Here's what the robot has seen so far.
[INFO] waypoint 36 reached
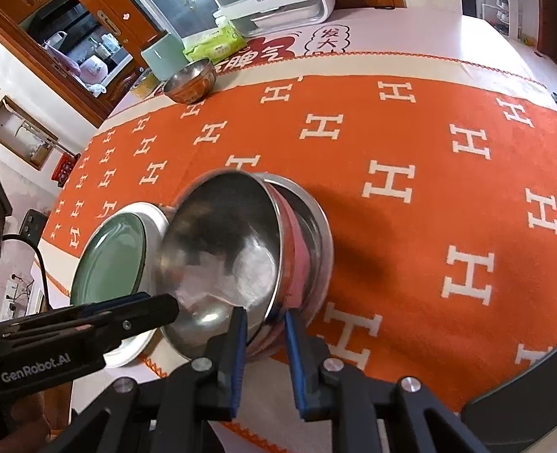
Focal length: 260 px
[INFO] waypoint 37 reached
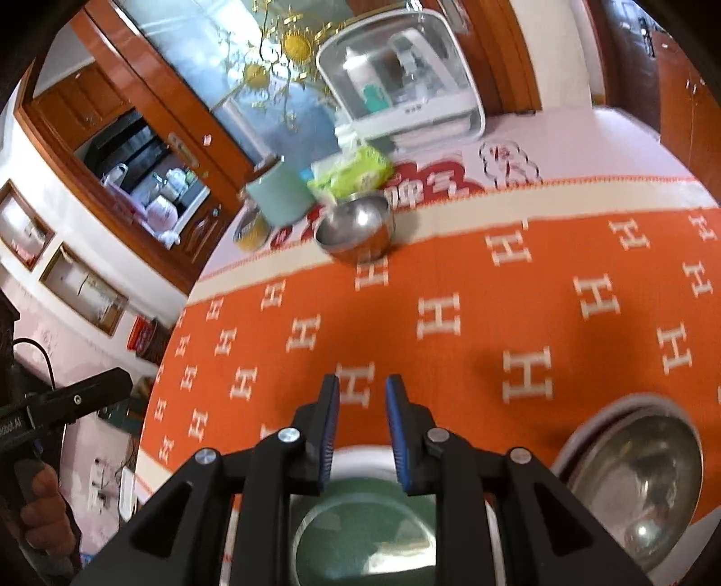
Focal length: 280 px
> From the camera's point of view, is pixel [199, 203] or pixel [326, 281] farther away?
pixel [199, 203]
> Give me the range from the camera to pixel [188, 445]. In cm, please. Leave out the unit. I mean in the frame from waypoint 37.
33.7
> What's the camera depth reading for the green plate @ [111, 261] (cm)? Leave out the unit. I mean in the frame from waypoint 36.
30.0
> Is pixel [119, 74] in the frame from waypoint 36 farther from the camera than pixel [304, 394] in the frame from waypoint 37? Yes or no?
yes
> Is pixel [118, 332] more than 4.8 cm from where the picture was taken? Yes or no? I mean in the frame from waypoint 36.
yes
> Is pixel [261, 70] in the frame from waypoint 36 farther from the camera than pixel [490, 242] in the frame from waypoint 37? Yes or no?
yes
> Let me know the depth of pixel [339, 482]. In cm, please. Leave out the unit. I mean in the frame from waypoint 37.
19.6
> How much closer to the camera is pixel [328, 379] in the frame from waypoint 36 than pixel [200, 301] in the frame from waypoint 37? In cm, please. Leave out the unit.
49.1
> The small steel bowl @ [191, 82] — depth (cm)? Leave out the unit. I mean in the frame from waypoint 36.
37.8
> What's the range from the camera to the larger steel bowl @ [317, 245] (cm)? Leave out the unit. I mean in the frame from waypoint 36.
16.7
